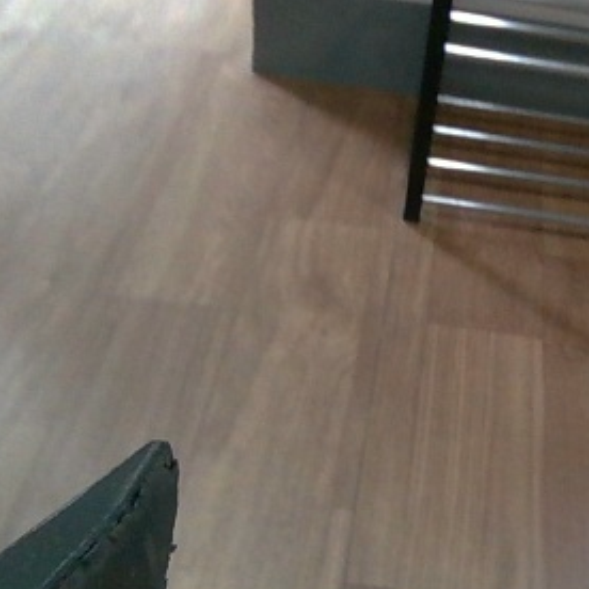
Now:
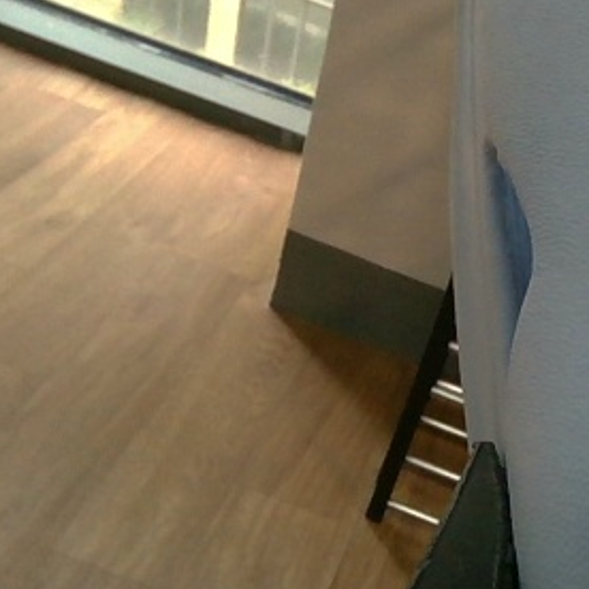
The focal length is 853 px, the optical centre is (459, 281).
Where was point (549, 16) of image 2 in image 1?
out of view
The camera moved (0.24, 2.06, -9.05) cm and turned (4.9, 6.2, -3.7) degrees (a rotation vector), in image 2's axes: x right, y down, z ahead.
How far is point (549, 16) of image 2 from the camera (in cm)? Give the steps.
Match in image 1: out of view, so can't triangulate
Estimated depth ≈ 9.6 cm
